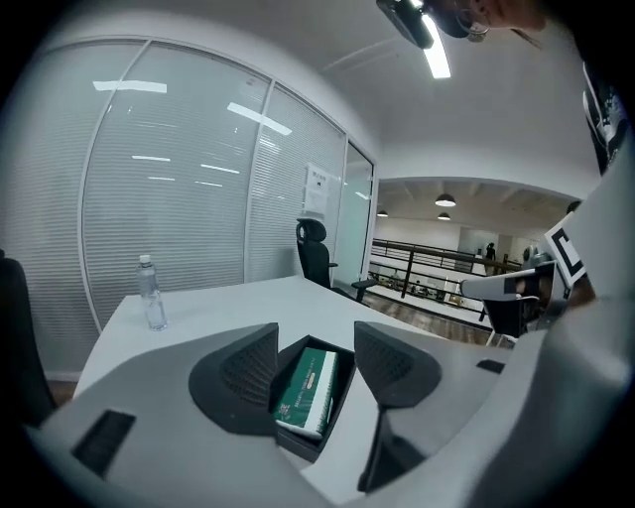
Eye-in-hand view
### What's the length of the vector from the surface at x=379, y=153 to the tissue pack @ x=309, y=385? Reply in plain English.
The distance from the surface at x=379, y=153 to the tissue pack @ x=309, y=385 is 3.13m.

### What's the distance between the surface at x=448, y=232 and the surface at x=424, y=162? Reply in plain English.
In the real scene, the surface at x=448, y=232 and the surface at x=424, y=162 are separated by 4.40m, point to point.

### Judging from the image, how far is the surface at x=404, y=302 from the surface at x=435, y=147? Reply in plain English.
The 3D distance between the surface at x=404, y=302 and the surface at x=435, y=147 comes to 2.59m.

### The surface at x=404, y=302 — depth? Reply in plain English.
Relative to the camera, the surface at x=404, y=302 sits at a depth of 2.26m.

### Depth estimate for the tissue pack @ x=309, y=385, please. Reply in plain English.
From the lens, the tissue pack @ x=309, y=385 is about 0.19m away.

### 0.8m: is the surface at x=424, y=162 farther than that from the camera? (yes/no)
Yes.

